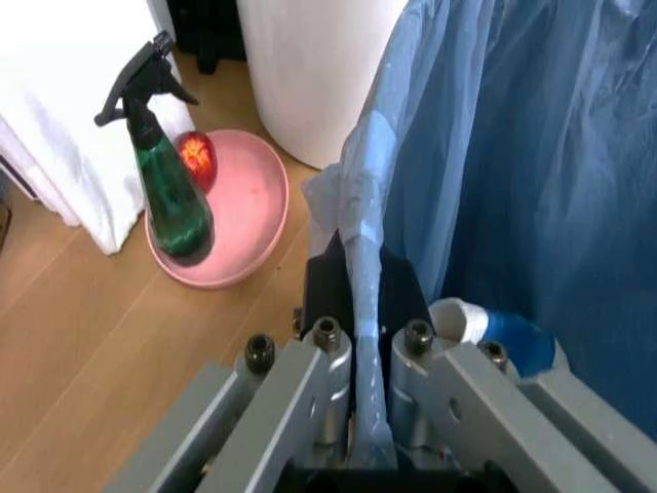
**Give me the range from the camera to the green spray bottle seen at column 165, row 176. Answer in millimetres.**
381 mm

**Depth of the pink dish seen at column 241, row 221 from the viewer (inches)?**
19.5 in

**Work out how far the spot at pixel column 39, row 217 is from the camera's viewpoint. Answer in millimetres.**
501 mm

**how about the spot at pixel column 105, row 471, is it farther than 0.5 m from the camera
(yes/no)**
no

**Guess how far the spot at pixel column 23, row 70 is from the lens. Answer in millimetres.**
322 mm

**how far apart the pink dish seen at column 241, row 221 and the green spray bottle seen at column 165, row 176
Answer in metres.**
0.132 m

